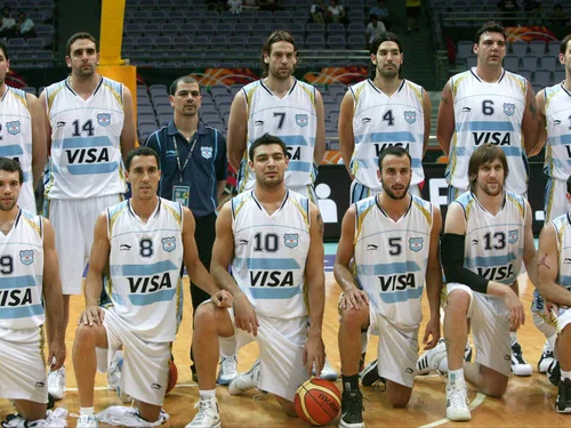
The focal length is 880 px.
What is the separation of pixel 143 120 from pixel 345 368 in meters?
10.5

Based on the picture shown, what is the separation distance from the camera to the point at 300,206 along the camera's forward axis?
207 inches

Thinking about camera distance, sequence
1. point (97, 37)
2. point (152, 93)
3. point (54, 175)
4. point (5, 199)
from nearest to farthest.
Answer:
point (5, 199) → point (54, 175) → point (152, 93) → point (97, 37)

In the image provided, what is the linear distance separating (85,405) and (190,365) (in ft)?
4.85

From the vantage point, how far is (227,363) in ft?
19.3

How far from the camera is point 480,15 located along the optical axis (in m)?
18.7

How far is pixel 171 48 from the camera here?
17.7 m

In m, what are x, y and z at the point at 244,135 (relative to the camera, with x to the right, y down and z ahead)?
(-0.28, -0.54, 6.04)

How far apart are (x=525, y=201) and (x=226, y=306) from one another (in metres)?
2.07

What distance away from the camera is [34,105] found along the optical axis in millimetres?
5703

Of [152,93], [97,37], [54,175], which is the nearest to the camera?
[54,175]

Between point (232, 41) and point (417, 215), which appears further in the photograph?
point (232, 41)

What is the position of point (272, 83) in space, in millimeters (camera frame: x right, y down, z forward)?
(-89, -881, 5953)

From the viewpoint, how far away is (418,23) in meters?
20.5

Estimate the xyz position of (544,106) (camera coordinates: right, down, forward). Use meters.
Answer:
(1.84, -0.76, 6.26)

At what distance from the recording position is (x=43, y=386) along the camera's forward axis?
4888mm

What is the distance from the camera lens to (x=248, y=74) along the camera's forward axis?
632 inches

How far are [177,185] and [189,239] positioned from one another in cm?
78

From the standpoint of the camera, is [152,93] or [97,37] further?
[97,37]

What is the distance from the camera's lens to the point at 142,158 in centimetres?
499

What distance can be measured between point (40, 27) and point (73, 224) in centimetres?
1330

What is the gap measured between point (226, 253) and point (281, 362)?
718 millimetres

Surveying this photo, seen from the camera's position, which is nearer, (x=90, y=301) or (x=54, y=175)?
(x=90, y=301)
